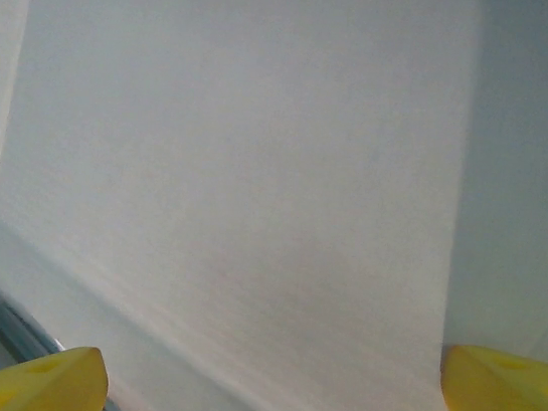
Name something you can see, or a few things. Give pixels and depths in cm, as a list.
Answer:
- pale panel (247, 177): 12.7 cm

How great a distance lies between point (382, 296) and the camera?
0.105 metres

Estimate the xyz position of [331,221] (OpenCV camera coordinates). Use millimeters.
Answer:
(16, 5, 113)

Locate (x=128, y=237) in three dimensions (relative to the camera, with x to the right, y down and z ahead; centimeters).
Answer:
(-5.8, 1.3, 15.6)

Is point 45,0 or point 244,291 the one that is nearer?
point 244,291

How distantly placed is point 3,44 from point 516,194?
0.243 meters

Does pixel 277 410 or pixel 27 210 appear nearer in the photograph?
pixel 277 410

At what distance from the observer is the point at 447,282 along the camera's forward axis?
9.7cm

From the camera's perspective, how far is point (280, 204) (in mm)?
121

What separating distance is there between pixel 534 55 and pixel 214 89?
91mm

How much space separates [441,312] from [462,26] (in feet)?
0.230

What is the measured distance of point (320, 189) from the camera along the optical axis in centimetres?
11.5

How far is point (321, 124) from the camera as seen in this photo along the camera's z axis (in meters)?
0.115

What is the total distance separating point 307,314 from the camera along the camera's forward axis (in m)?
0.116

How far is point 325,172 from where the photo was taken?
11.4cm

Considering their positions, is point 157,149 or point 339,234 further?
point 157,149

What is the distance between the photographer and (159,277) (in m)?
0.147

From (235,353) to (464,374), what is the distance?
71 mm
